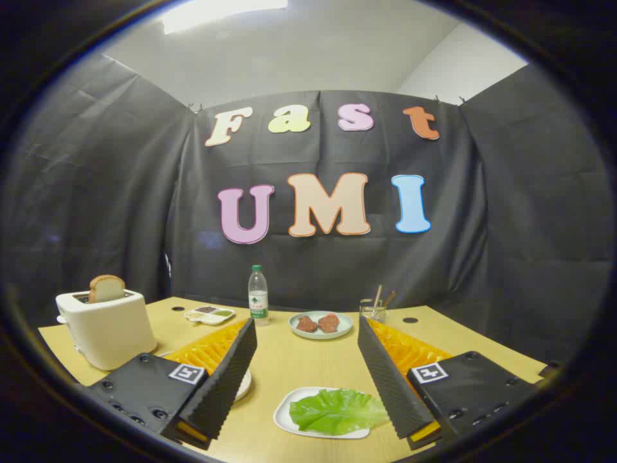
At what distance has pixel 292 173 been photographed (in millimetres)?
1025

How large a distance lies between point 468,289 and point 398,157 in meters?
0.86

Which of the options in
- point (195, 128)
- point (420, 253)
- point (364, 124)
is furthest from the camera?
point (195, 128)

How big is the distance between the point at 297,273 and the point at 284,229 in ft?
0.82

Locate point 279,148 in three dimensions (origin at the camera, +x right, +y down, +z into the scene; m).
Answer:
(-0.159, -0.516, 1.052)

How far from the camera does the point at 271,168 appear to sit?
1043mm

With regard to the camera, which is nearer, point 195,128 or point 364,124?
point 364,124

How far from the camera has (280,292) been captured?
976 millimetres

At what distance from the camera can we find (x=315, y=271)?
3.173 feet

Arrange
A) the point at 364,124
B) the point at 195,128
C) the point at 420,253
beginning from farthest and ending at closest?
the point at 195,128 > the point at 364,124 > the point at 420,253

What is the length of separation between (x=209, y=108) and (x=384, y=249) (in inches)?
62.51

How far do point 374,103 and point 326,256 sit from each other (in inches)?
42.78

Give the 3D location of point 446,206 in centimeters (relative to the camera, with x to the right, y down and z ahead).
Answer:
(68.5, -15.3, 88.6)

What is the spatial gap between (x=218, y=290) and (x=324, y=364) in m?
0.79

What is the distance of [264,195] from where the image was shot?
1.03m

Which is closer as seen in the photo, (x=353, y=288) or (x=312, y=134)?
(x=353, y=288)

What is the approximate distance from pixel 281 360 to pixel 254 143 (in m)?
1.17

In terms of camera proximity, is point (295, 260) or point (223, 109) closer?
point (295, 260)

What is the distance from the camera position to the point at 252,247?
1.02 m

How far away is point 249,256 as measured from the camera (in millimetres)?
1021

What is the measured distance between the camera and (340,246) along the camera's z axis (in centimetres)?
96.2

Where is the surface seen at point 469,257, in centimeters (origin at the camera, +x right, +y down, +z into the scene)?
(80.7, 14.1, 82.7)

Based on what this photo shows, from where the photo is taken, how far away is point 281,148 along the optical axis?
41.31 inches
